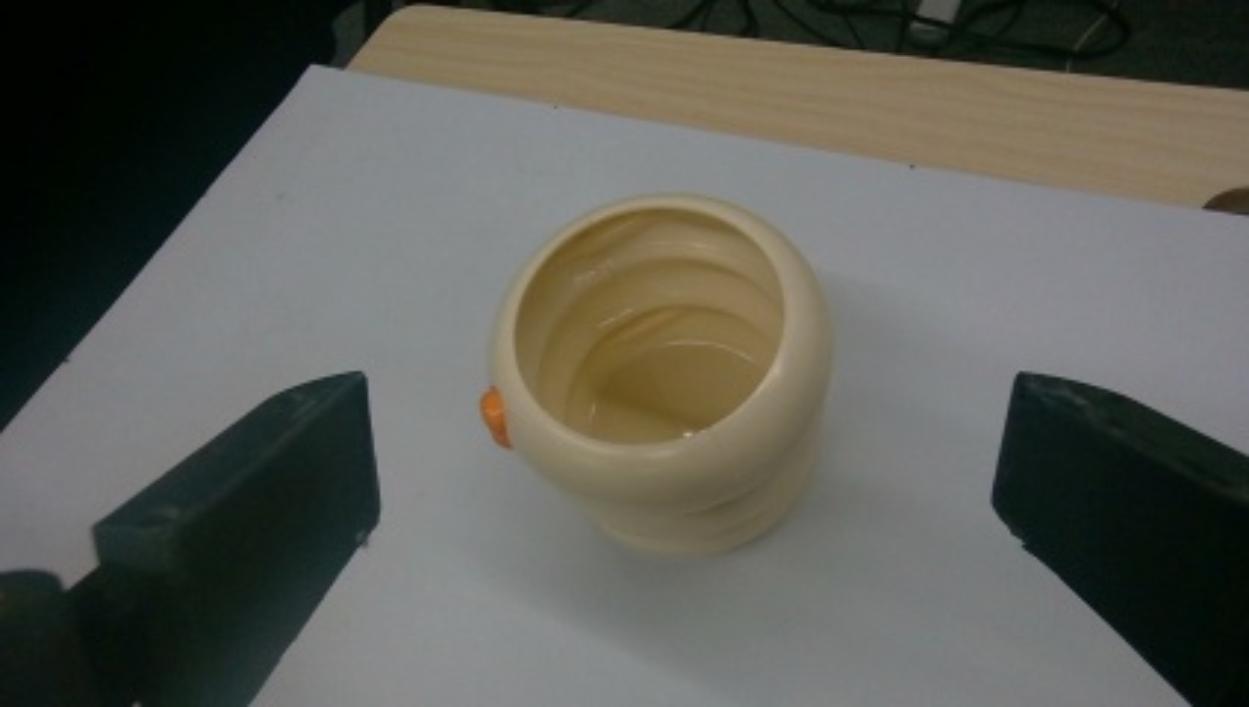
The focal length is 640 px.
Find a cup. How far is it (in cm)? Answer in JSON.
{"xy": [661, 346], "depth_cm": 26.3}
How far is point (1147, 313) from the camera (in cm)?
24.5
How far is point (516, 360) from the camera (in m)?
0.182
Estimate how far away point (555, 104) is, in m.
0.370
